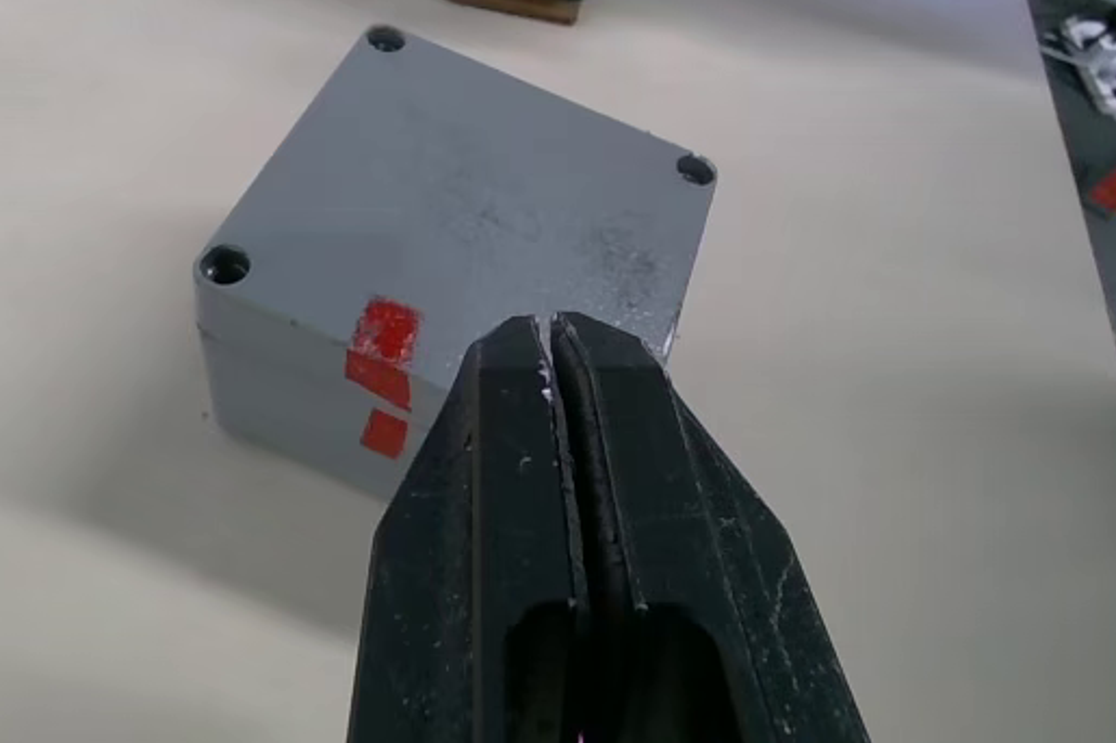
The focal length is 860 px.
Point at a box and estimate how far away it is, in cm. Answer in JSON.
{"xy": [291, 373], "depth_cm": 14.6}
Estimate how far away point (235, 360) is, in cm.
15.0
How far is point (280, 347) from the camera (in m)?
0.141
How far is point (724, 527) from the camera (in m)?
0.064
